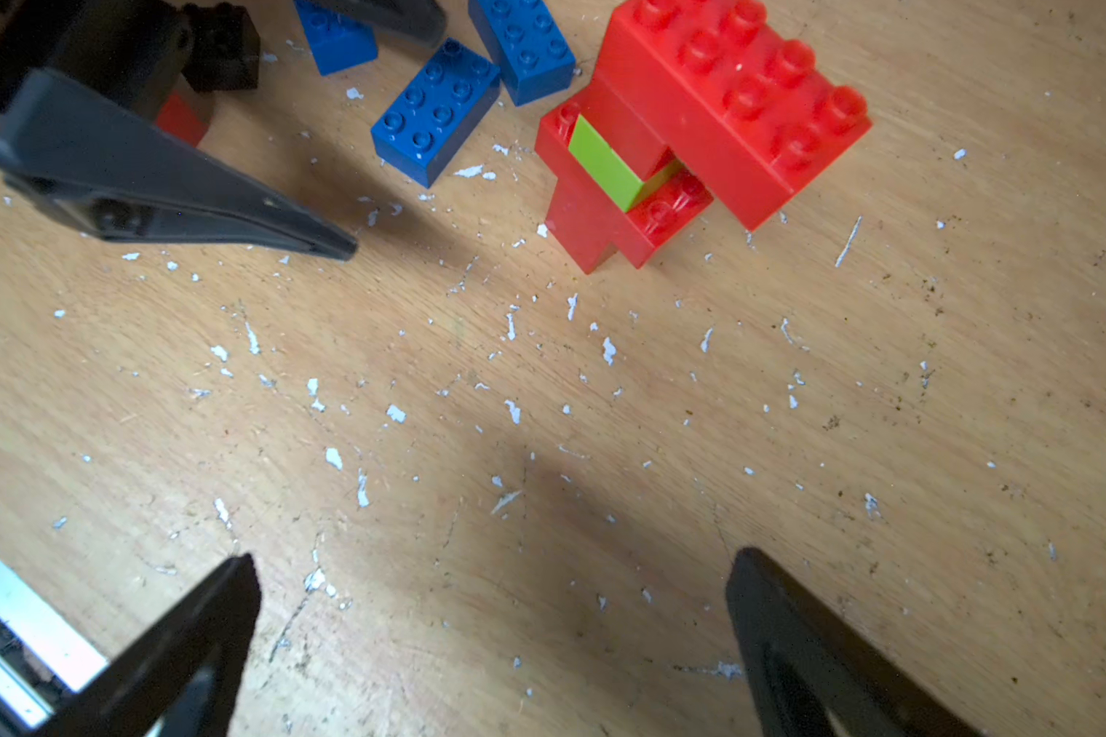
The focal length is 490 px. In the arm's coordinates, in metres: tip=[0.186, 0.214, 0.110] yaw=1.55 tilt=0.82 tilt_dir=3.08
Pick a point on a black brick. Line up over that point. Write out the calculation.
Black brick: at (225, 47)
Spot straight below the gripper: (471, 537)
Error right in the picture ≈ -0.121 m
Error up in the picture ≈ 0.199 m
Picture right, in the arm's axes = (cos(yaw), sin(yaw)) = (cos(1.55), sin(1.55)) = (0.021, 1.000)
Picture up, in the arm's axes = (-sin(yaw), cos(yaw)) = (-1.000, 0.021)
Move = error right * picture right + error up * picture up = -0.121 * (0.021, 1.000) + 0.199 * (-1.000, 0.021) = (-0.202, -0.117) m
Target = tip + move = (0.186, 0.214) + (-0.202, -0.117) = (-0.016, 0.097) m
Distance to move = sqrt((-0.202)^2 + (-0.117)^2) = 0.233 m
Already lined up (within 0.02 m)? 0.233 >= 0.02, so no
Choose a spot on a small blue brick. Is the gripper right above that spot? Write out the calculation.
Small blue brick: at (337, 33)
Spot straight below the gripper: (471, 537)
Error right in the picture ≈ -0.069 m
Error up in the picture ≈ 0.212 m
Picture right, in the arm's axes = (cos(yaw), sin(yaw)) = (cos(1.55), sin(1.55)) = (0.021, 1.000)
Picture up, in the arm's axes = (-sin(yaw), cos(yaw)) = (-1.000, 0.021)
Move = error right * picture right + error up * picture up = -0.069 * (0.021, 1.000) + 0.212 * (-1.000, 0.021) = (-0.213, -0.065) m
Target = tip + move = (0.186, 0.214) + (-0.213, -0.065) = (-0.027, 0.149) m
Distance to move = sqrt((-0.213)^2 + (-0.065)^2) = 0.223 m
Lined up (within 0.02 m)? 0.223 >= 0.02, so no
